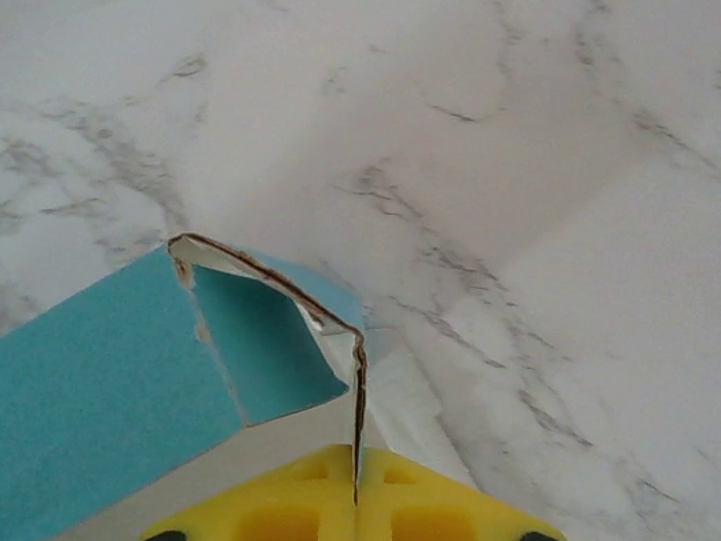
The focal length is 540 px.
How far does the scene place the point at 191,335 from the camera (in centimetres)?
7.2

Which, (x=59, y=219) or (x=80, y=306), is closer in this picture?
(x=80, y=306)

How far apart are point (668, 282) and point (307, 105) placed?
143 millimetres

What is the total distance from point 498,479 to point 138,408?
0.154 meters

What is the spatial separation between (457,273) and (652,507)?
0.103 metres

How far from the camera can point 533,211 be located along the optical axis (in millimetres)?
191

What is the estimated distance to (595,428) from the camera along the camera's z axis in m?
0.187

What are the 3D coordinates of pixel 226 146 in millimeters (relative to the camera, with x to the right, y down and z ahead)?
(-52, -48, 209)

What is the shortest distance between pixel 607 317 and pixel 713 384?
4.0 cm

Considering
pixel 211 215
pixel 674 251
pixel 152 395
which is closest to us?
pixel 152 395

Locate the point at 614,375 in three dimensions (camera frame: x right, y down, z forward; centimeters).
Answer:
(8.7, 3.6, 18.6)

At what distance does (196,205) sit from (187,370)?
5.88 inches

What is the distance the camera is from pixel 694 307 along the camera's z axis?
0.183m

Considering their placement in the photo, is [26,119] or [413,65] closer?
[413,65]

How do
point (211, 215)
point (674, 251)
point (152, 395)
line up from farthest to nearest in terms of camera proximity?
point (211, 215) → point (674, 251) → point (152, 395)

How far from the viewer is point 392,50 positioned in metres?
0.200

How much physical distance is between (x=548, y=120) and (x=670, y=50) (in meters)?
0.047

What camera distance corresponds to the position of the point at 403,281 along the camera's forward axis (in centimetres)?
19.8

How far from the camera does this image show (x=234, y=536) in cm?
6.6

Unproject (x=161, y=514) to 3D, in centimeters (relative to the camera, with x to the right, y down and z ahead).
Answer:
(-8.2, 10.0, 22.0)

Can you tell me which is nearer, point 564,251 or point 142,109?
point 564,251

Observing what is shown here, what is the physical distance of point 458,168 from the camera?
195 mm

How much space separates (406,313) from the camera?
0.197 metres
